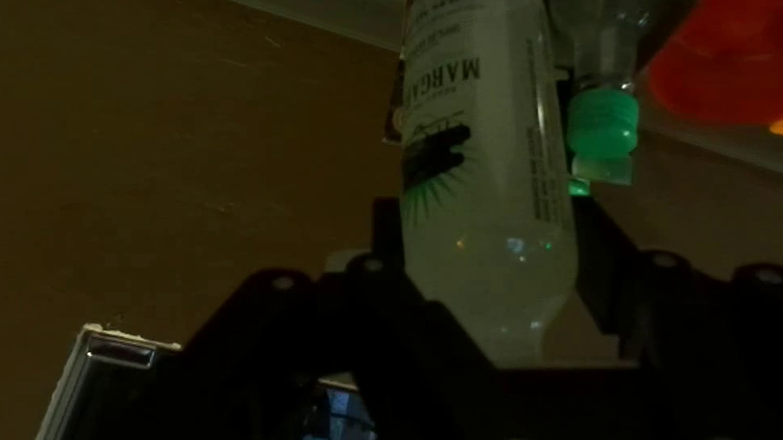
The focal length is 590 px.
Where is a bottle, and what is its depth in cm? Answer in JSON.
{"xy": [490, 247], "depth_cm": 14.7}
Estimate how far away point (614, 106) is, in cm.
23.3
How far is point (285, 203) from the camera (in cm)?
44.1
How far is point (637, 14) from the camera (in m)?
0.232
